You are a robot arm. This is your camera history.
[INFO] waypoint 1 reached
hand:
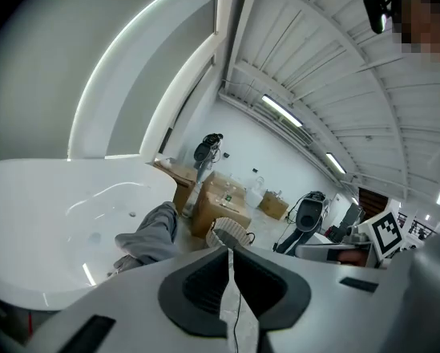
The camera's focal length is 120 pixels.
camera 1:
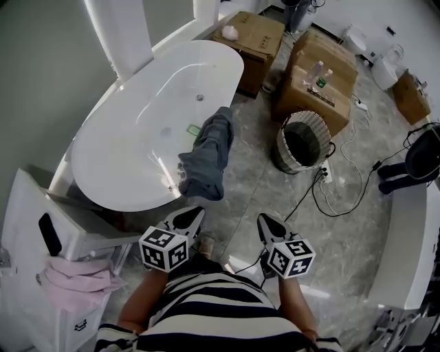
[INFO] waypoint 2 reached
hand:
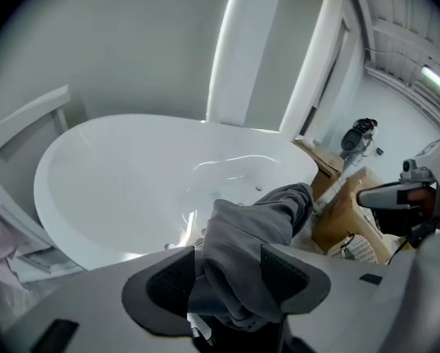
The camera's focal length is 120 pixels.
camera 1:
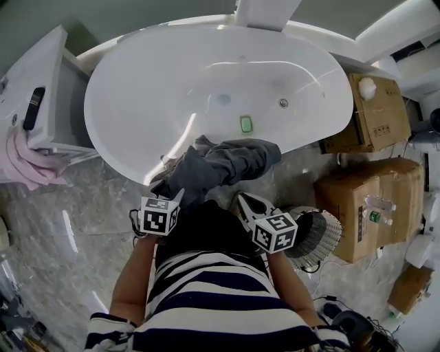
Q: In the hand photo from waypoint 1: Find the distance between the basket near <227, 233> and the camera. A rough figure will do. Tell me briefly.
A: Relative to the camera, the basket near <227, 233> sits at a depth of 1.1m.
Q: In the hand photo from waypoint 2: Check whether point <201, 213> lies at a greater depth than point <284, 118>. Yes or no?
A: no
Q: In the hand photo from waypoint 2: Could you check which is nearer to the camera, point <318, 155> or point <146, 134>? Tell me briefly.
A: The nearer to the camera, of point <318, 155> and point <146, 134>, is point <146, 134>.
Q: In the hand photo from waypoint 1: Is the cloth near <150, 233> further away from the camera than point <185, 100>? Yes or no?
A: no
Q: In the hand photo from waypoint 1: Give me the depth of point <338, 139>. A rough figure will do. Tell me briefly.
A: Relative to the camera, point <338, 139> sits at a depth of 2.3m.
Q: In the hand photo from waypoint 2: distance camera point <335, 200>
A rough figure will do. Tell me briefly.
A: Looking through the camera, point <335, 200> is about 0.9m away.
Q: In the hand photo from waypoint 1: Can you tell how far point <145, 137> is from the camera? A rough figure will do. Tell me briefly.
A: The estimated depth of point <145, 137> from the camera is 1.5m.
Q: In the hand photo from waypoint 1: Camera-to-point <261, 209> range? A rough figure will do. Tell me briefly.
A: Measured from the camera, point <261, 209> is 3.7m away.
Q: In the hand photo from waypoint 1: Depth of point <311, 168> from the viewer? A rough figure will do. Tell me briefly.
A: From where the picture was taken, point <311, 168> is about 4.0m away.
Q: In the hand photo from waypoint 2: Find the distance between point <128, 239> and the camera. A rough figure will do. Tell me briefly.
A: Point <128, 239> has a depth from the camera of 0.4m.
